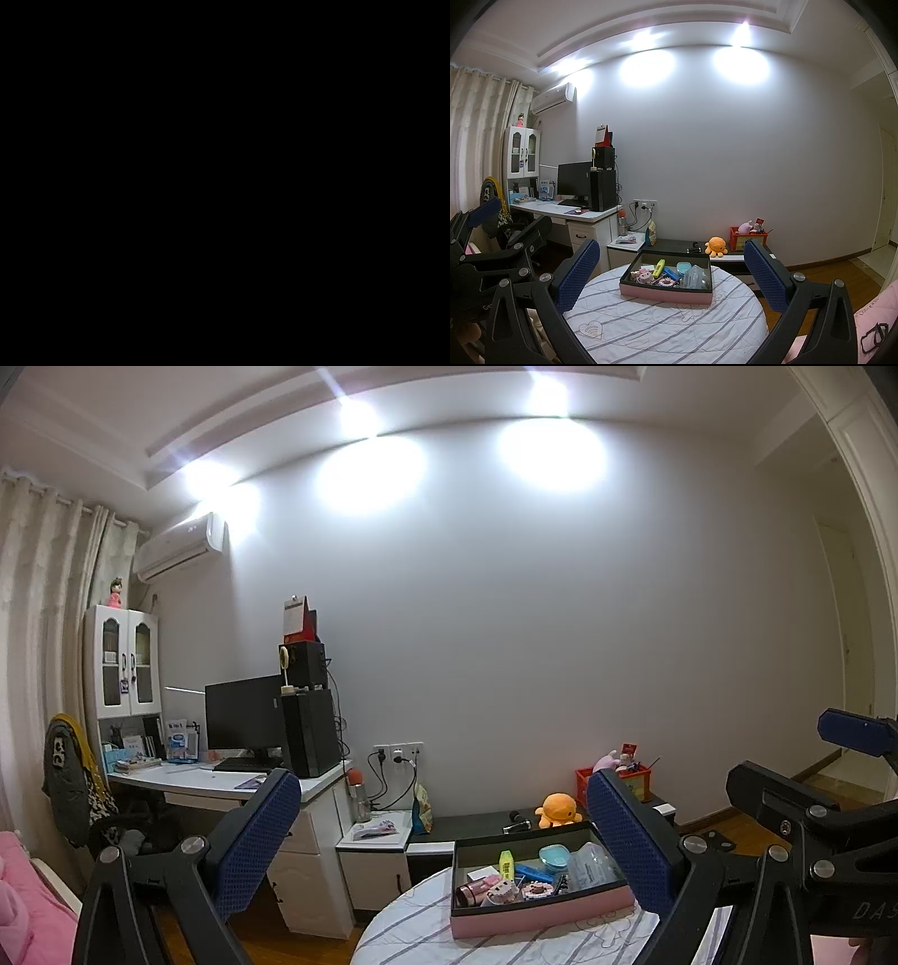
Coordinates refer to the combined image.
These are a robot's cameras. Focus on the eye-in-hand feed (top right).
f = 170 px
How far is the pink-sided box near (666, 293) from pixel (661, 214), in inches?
Close to 49.3 inches.

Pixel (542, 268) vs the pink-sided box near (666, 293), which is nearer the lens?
It's the pink-sided box near (666, 293).

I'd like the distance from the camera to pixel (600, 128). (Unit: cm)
Approximately 146.1 centimetres.

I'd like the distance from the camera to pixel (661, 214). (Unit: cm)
167.9 centimetres.

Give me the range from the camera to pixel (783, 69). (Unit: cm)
Depth: 126.9 centimetres.

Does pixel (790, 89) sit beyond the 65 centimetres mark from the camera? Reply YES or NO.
YES.

